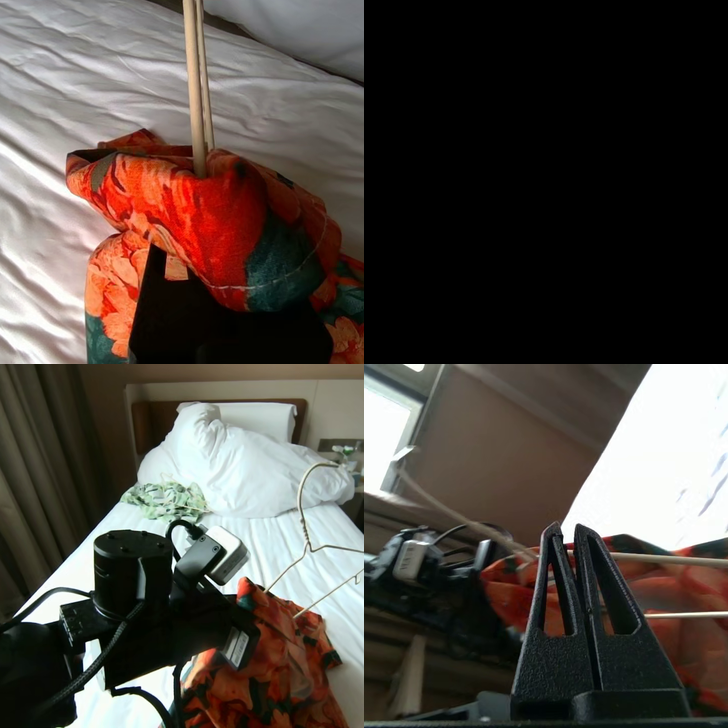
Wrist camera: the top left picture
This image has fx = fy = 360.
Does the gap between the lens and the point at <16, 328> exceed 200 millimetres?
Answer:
Yes.
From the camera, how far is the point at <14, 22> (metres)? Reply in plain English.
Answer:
The depth of the point at <14, 22> is 0.68 metres.
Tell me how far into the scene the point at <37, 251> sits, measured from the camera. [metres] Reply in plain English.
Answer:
The depth of the point at <37, 251> is 0.41 metres.
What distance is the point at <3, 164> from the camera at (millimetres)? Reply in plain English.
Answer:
The point at <3, 164> sits 487 millimetres from the camera.
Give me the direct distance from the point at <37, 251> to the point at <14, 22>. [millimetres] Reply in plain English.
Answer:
As the crow flies, the point at <37, 251> to the point at <14, 22> is 500 millimetres.
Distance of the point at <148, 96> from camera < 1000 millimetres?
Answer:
Yes.
